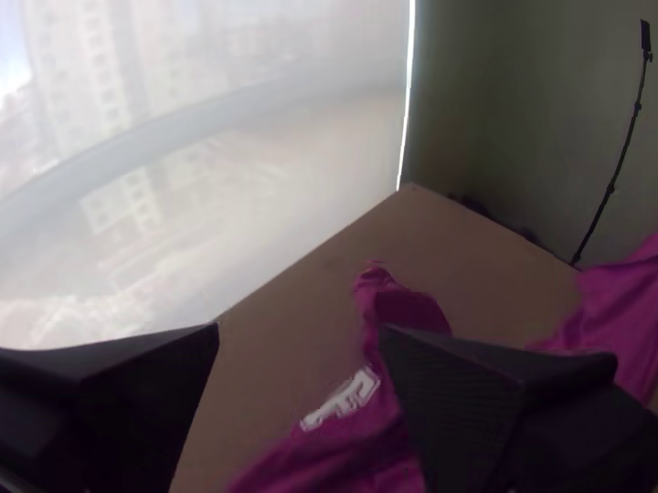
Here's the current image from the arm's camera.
Is the t-shirt at column 338, row 446 farther from the camera than the surface at column 327, row 148, or is it the other way around? -> surface at column 327, row 148
What's the range from the camera to the surface at column 112, row 277? In inches, please. -> 18.1
From the camera's point of view, how much farther is the surface at column 47, row 295 than the surface at column 37, row 164? In inches, please. -> 3.1
How much distance separates the camera from the surface at column 416, row 435? In inches, please. -> 3.2
Give me the range from the camera to the surface at column 502, row 173. In inches, please. -> 62.6
